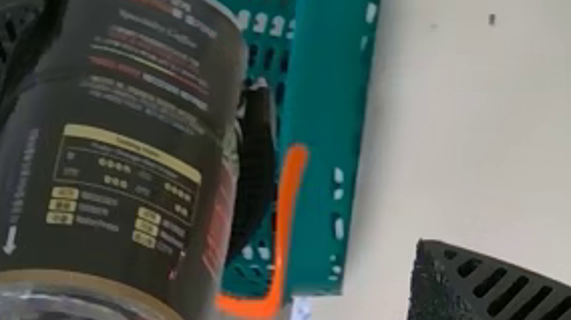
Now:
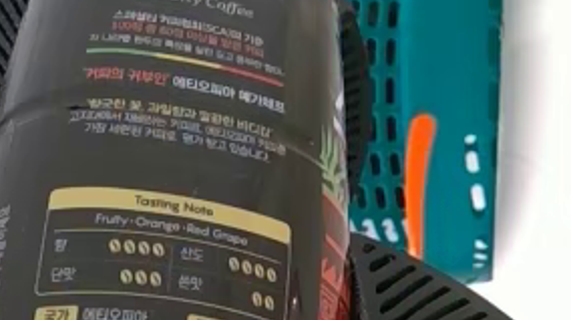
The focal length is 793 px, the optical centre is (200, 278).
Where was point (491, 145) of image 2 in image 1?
[351, 178]
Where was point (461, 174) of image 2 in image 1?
[325, 198]
